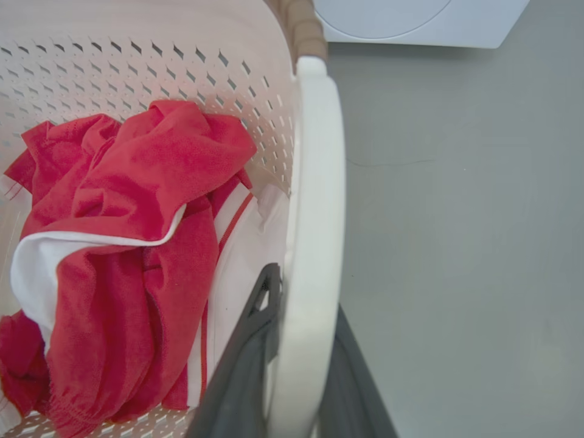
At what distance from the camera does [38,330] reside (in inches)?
6.03

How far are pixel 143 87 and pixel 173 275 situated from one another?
0.364ft

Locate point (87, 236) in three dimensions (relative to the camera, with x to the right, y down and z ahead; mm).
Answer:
(-89, 8, 128)

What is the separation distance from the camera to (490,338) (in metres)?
0.218

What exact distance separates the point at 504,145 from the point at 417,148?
67 millimetres

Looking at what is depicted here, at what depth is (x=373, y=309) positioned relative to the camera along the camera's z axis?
0.757 ft

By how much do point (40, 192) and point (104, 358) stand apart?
0.143 metres

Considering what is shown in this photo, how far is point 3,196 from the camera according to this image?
21.7 centimetres

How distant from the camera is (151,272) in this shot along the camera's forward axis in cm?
14.7

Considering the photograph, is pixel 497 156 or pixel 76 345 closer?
pixel 76 345

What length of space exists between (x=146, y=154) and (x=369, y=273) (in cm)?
17.6

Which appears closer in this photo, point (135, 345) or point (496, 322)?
point (135, 345)

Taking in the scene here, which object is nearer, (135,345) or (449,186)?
(135,345)

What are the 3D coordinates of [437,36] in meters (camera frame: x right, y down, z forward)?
(0.116, -0.146, 0.240)

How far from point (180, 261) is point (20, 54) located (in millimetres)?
147

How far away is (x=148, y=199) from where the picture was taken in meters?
0.139

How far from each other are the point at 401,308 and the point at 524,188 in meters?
0.135

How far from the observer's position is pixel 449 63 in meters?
0.263

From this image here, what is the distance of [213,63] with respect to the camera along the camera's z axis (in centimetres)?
14.7

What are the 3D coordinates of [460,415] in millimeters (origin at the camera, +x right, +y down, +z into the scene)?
(119, 138, 210)

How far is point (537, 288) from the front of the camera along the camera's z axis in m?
0.220
